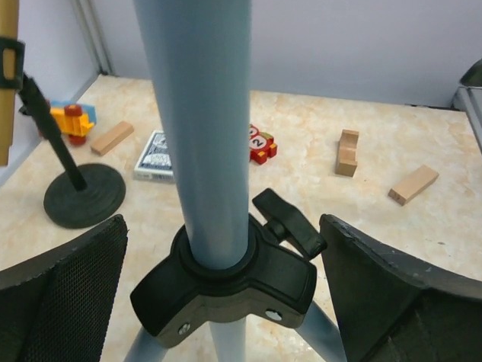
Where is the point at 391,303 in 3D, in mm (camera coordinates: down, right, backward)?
(32, 39, -88)

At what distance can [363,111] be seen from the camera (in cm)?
58.9

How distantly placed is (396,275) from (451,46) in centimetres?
63.0

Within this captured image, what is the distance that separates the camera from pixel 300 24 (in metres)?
0.58

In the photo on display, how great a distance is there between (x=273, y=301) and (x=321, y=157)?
0.43 meters

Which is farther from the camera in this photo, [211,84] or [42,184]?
[42,184]

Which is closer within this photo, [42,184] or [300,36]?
[42,184]

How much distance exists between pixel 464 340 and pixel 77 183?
0.46 meters

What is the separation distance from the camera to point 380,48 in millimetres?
591

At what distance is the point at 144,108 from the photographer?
0.60 m

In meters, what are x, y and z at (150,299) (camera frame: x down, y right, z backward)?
(0.038, -0.029, -0.104)

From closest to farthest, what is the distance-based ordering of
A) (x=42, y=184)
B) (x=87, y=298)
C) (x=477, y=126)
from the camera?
1. (x=87, y=298)
2. (x=42, y=184)
3. (x=477, y=126)

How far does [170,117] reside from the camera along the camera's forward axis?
0.07m

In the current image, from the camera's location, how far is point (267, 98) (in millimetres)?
619

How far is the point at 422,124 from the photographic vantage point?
1.847ft

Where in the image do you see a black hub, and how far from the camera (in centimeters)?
(226, 283), 10.4 centimeters

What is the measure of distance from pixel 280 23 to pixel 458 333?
0.61 m

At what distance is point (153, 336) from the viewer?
102mm
